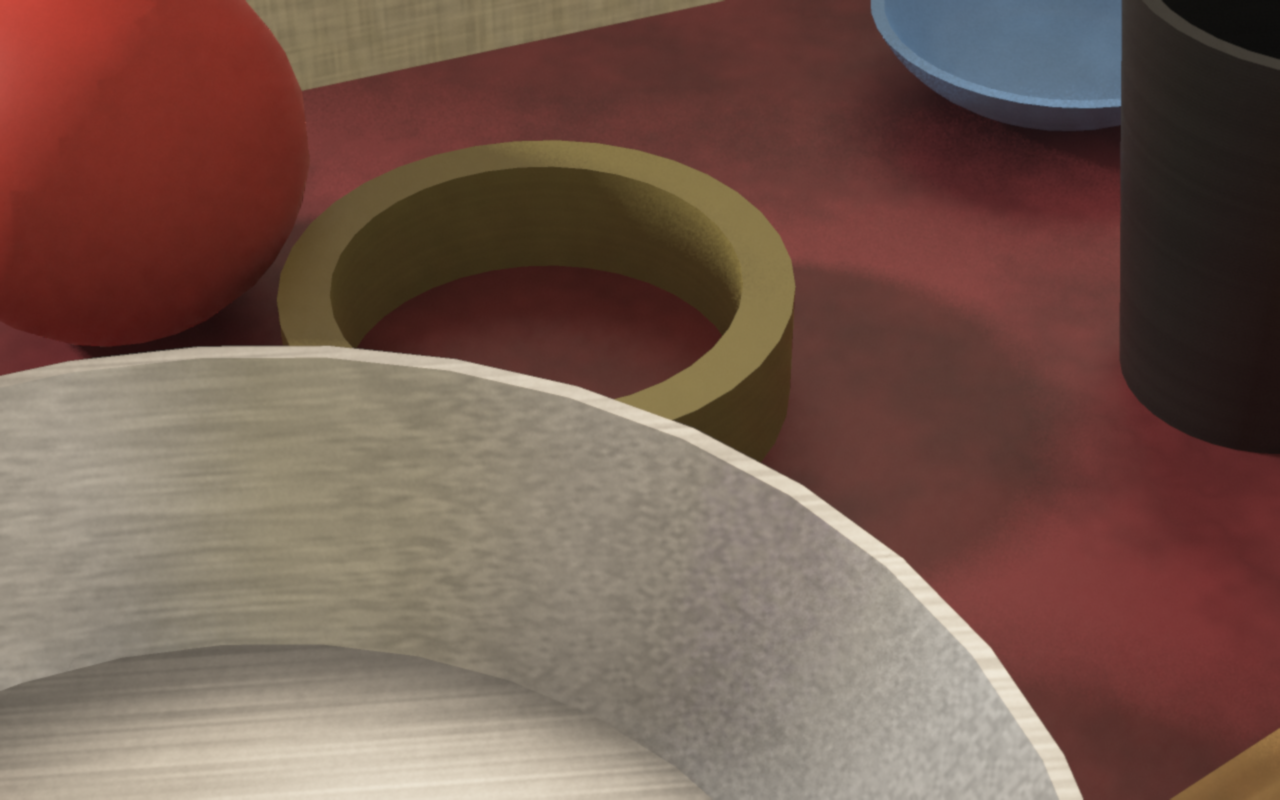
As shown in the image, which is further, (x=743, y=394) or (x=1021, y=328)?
(x=1021, y=328)

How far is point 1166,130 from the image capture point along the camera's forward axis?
378 mm

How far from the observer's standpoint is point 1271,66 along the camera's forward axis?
354mm

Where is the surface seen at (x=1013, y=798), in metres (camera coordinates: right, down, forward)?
(0.049, 0.053, 0.297)

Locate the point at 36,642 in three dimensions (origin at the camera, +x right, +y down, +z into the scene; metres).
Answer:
(-0.097, 0.039, 0.362)

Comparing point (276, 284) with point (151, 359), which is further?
point (276, 284)

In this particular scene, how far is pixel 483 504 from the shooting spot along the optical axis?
0.359 metres

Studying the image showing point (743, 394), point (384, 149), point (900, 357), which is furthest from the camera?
point (384, 149)

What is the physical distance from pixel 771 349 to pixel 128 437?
0.113 metres

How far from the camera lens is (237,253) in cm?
41.2

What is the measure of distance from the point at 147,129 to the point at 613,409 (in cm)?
10.4

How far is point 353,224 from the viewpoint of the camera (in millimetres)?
428

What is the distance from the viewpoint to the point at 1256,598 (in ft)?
1.255

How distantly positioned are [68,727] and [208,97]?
0.116 metres

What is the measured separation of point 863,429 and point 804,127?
0.105m

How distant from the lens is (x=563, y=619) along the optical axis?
14.04 inches

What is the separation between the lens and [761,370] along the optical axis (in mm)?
395
